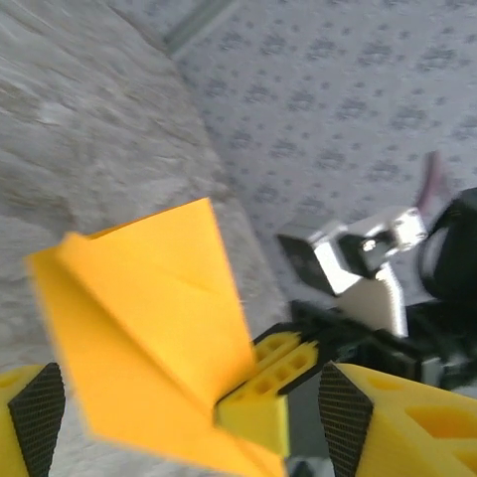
If I'm looking through this camera, how far away is the bright-orange paper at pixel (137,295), in centimetres? Round it.
Answer:
18 cm
Is the bright-orange paper on the left or right of the gripper as seen in the photo?
Answer:
left
